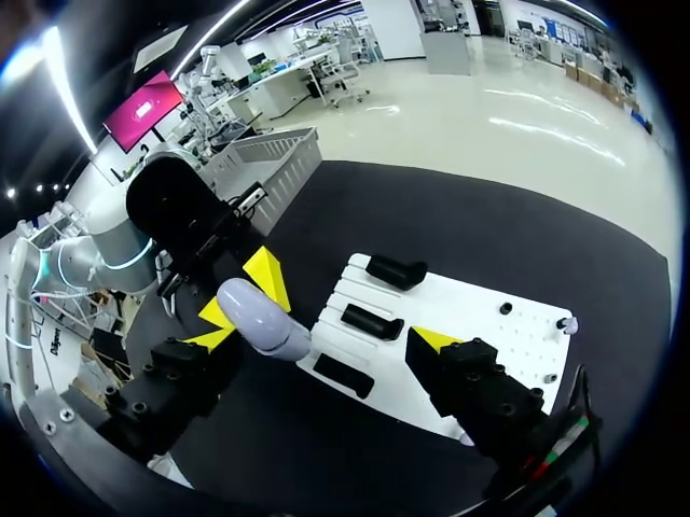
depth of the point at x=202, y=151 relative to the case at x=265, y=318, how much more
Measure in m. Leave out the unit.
1.783

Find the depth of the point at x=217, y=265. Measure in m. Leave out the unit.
0.172

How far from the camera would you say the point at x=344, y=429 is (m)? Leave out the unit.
0.183

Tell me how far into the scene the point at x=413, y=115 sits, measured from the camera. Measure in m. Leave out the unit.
1.878

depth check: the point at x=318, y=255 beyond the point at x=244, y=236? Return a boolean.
True

